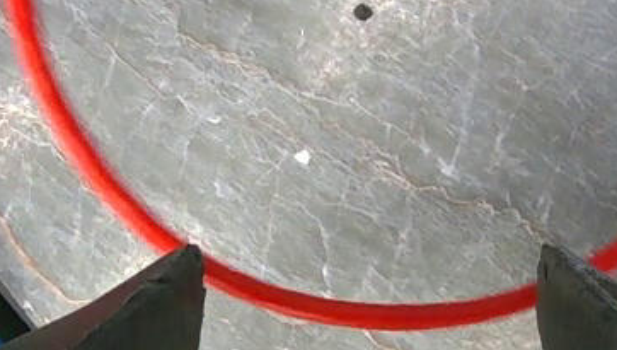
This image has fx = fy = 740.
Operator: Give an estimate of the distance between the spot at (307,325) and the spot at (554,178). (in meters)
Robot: approx. 0.083 m
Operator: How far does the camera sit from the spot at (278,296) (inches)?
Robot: approx. 8.5 in
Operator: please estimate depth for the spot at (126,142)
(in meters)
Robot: approx. 0.230 m
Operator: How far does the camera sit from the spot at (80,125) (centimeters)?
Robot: approx. 23.7 cm
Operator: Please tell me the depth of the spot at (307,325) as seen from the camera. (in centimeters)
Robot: approx. 21.2 cm
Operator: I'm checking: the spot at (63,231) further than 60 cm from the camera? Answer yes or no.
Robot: no
